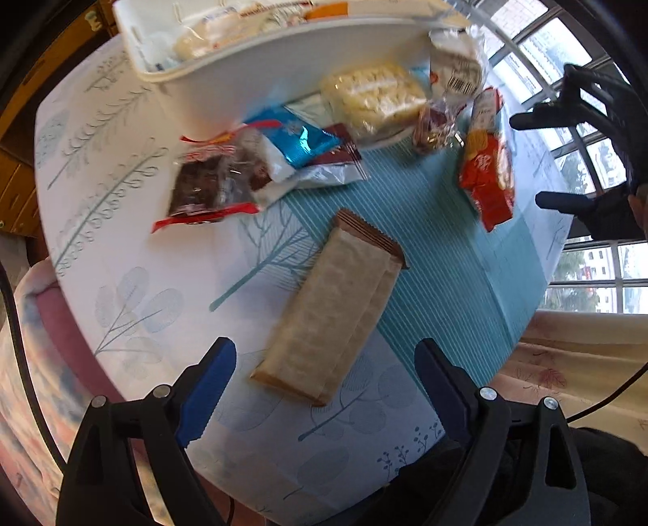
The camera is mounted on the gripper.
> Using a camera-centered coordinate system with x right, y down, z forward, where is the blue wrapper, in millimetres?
[-19, -85, 138]
